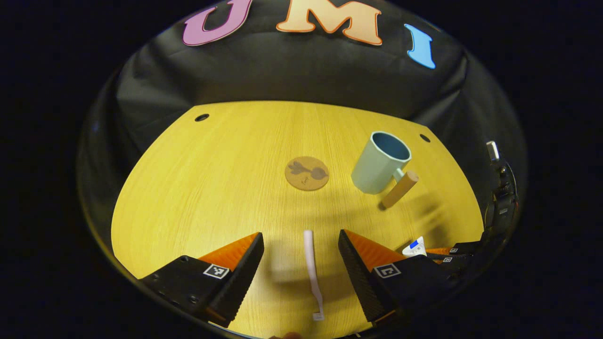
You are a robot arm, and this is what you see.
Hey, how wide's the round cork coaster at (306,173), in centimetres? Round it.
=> 8 centimetres
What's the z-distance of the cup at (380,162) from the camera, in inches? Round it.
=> 8 inches
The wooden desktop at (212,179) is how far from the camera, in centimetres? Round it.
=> 24 centimetres
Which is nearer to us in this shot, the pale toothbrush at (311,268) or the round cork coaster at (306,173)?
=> the pale toothbrush
